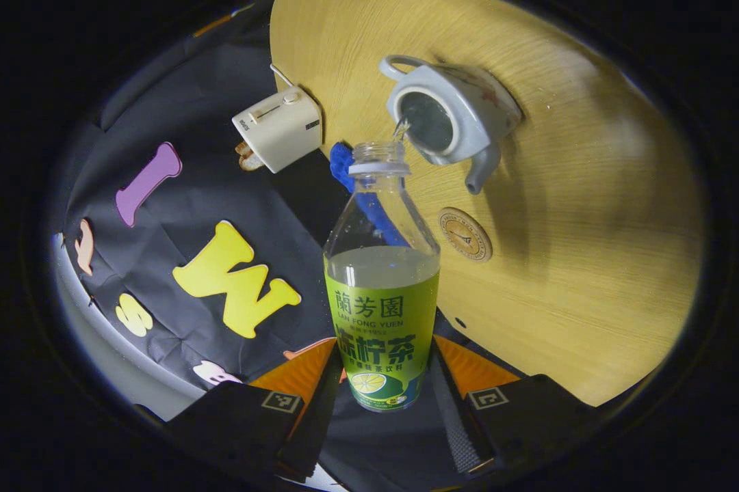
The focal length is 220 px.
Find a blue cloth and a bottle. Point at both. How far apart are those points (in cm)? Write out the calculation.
Blue cloth: at (341, 152), depth ≈ 38.6 cm
Bottle: at (380, 248), depth ≈ 9.3 cm
Gap in the image plane ≈ 23.2 cm
Depth gap = 38.6 − 9.3 = 29.3 cm
Straight-line distance = √(gap in the image plane² + depth gap²) = √(23.2² + 29.3²) = 37.4 cm
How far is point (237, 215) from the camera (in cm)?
46.8
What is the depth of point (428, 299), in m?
0.101
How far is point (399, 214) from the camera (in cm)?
9.6
